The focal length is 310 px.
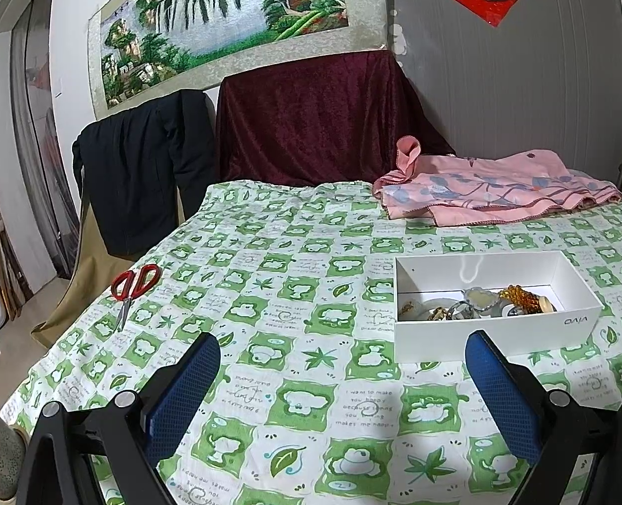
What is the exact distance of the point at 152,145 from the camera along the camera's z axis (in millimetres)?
794

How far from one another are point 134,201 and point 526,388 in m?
1.000

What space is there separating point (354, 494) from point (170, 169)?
36.21 inches

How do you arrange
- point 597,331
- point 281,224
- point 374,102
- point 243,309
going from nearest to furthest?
point 597,331
point 243,309
point 281,224
point 374,102

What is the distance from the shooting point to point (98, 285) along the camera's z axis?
0.838 metres

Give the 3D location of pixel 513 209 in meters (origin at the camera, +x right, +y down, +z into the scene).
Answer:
(0.318, -0.068, 0.404)

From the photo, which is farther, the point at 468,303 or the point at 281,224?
the point at 281,224

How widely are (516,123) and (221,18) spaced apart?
91.2cm

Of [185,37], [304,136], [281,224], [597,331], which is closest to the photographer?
[597,331]

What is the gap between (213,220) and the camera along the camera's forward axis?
57.1cm

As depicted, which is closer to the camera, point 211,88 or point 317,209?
point 317,209

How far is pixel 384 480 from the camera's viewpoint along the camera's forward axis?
0.145 meters

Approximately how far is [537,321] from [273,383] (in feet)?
0.705

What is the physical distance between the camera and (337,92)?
57.2 centimetres

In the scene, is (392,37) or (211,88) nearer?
(392,37)

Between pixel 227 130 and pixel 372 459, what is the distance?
2.337 ft

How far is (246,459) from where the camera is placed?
0.561 ft

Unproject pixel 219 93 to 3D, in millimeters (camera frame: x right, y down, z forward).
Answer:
(-230, -381, 648)

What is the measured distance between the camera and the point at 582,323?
0.572ft

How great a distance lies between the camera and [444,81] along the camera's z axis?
663 millimetres

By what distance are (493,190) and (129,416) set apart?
56.5cm

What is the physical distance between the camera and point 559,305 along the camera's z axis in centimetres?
23.3

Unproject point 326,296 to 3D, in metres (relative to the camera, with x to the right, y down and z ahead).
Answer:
(0.016, 0.047, 0.324)
